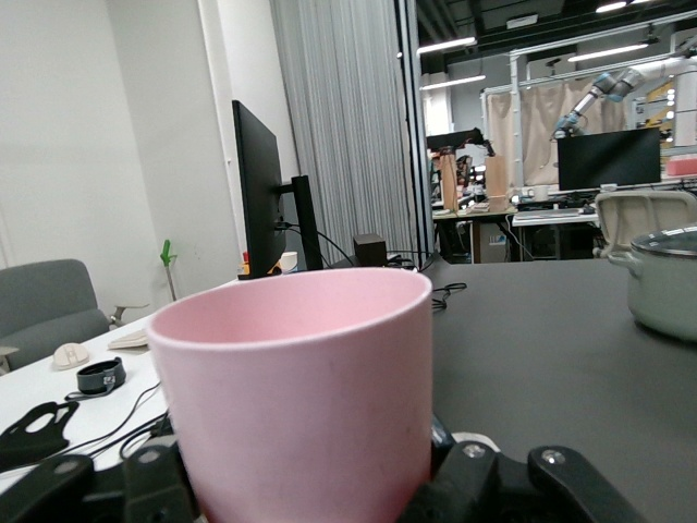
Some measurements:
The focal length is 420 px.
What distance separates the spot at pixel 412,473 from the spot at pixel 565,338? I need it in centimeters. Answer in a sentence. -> The straight-line distance between the spot at pixel 412,473 and the spot at pixel 565,338 is 70.0 cm.
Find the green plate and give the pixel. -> This photo doesn't show any green plate.
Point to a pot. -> 664,284
